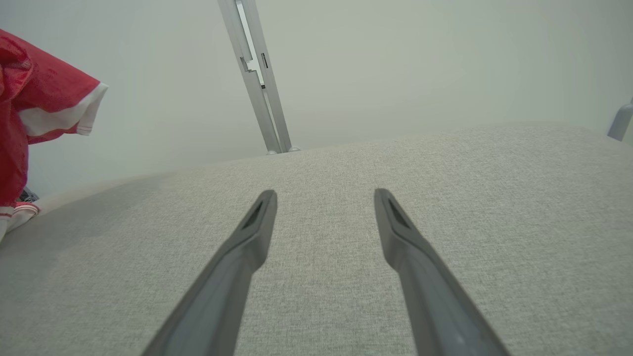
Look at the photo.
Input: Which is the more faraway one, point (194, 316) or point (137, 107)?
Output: point (137, 107)
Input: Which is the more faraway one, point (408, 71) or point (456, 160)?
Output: point (408, 71)
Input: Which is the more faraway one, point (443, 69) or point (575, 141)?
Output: point (443, 69)
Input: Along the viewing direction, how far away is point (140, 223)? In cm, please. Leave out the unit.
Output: 30.1
